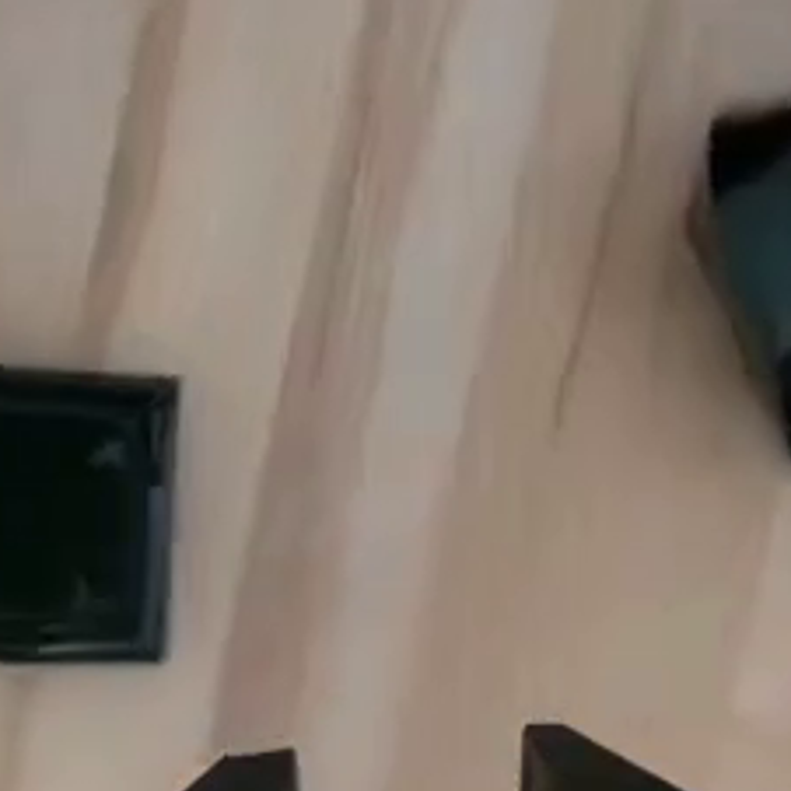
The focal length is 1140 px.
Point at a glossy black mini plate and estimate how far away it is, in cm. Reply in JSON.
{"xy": [22, 456], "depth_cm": 24.0}
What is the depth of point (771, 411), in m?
0.297
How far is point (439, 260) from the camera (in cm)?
26.8
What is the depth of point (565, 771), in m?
0.093
